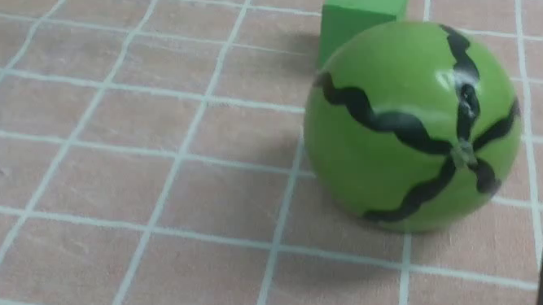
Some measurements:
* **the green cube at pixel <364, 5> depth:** 339 mm
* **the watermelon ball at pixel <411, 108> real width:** 75 mm
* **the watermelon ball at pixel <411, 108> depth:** 239 mm
